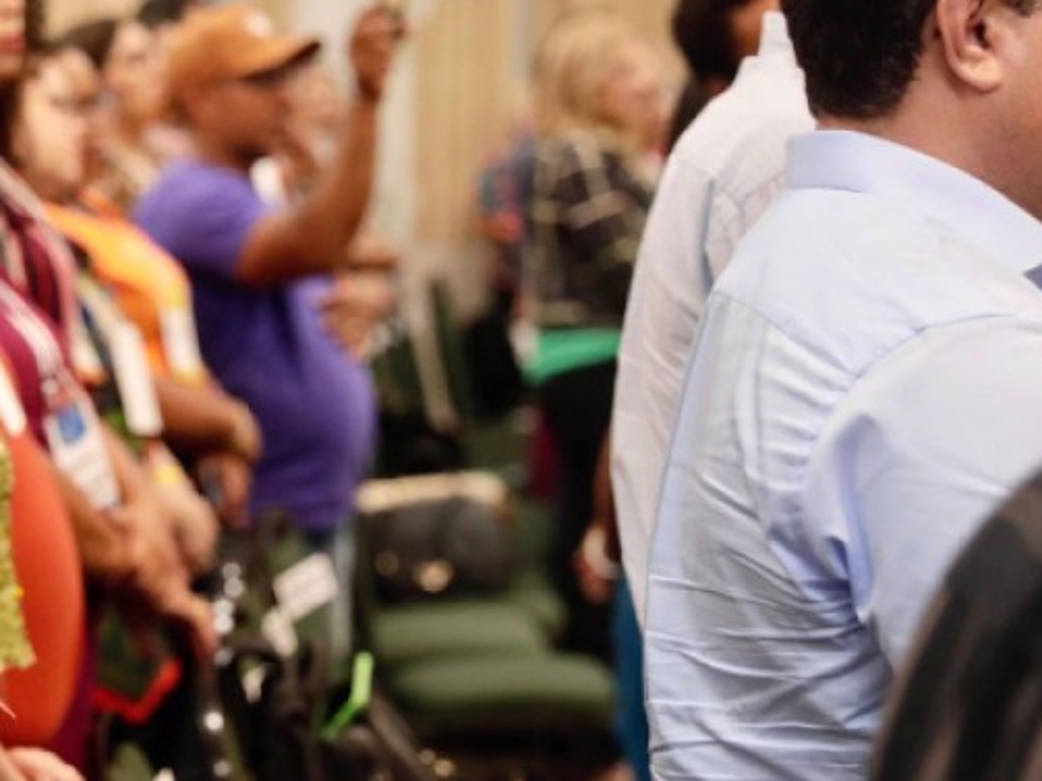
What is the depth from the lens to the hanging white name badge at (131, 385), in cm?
393.0
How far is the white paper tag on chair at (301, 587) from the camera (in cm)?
423.0
